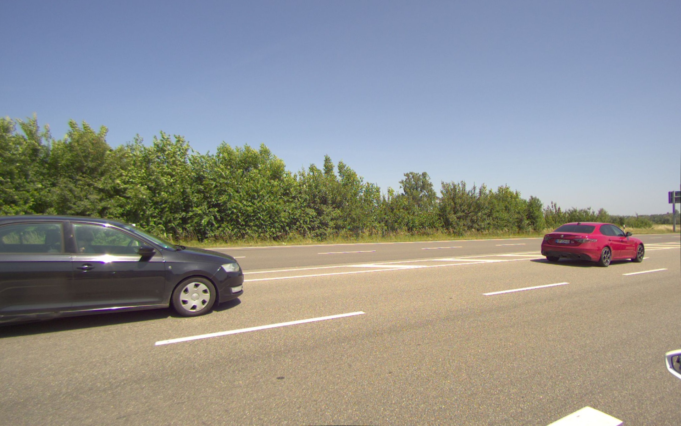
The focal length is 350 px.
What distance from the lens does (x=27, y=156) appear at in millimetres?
16349

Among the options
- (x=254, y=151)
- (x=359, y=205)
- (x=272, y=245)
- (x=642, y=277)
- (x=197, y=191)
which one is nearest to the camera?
(x=642, y=277)

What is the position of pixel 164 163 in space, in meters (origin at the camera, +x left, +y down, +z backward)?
(9.70, -2.72, -18.93)

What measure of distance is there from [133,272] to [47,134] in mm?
16790

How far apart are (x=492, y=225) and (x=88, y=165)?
30285mm

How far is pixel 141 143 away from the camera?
1900 cm

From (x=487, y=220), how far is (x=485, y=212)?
206cm

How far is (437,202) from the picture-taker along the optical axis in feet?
103

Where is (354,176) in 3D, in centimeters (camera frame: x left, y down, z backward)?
(-81, -283, -2609)

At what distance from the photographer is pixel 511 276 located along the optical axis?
8.93m

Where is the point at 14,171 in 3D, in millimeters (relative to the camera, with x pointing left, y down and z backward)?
(14798, -1913, -15735)

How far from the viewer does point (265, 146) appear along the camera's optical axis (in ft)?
74.0

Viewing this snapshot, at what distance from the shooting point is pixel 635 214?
53.7 m

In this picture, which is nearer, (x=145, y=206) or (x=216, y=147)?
(x=145, y=206)

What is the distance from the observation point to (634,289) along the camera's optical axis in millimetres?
7487

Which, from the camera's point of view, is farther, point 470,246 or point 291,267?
point 470,246

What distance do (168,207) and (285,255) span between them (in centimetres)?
911

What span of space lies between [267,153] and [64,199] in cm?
1078

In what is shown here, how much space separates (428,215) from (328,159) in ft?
31.4

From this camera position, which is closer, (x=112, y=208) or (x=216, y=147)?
(x=112, y=208)

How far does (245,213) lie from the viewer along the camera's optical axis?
1998 centimetres

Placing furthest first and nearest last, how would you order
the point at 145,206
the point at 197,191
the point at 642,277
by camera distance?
the point at 197,191
the point at 145,206
the point at 642,277

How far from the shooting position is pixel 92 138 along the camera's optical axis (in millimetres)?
17193
